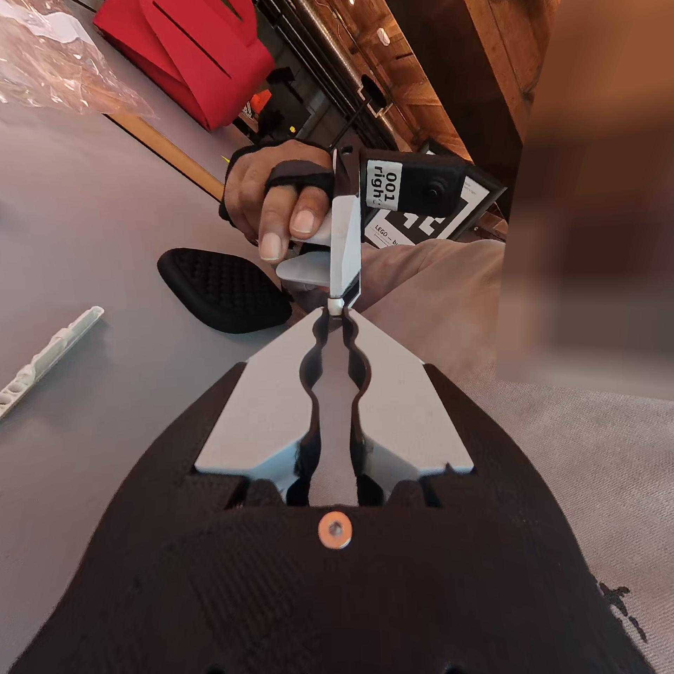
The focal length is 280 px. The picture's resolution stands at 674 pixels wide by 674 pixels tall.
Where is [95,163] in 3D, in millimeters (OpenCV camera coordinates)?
(-304, -219, 356)

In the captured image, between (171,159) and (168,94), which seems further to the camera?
(168,94)

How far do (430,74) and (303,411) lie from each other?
195.66 inches

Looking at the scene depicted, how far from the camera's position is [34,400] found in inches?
6.14

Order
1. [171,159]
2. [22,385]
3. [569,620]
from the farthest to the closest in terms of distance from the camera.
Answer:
1. [171,159]
2. [22,385]
3. [569,620]

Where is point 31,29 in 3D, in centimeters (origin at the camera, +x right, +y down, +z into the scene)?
(-38.2, -38.5, 35.3)

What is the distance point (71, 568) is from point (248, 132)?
278.7cm

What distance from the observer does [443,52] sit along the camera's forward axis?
325.0 cm

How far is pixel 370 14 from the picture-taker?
14.267 ft

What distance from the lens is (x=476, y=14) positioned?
276.6cm

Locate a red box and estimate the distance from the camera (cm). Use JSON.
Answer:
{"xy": [189, 54], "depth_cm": 69.1}

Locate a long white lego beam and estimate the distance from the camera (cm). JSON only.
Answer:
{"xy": [47, 364], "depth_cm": 16.2}

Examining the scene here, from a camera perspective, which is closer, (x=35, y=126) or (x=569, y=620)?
(x=569, y=620)

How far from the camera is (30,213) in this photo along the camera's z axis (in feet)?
0.775

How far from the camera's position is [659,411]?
0.656ft

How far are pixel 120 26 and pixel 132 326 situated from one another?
0.890m

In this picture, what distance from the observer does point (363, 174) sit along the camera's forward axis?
0.211 m

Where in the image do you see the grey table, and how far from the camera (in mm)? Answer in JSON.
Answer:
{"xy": [109, 226], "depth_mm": 297}

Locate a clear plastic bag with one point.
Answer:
(54, 62)

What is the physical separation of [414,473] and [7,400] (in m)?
0.204

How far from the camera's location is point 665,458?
7.26 inches
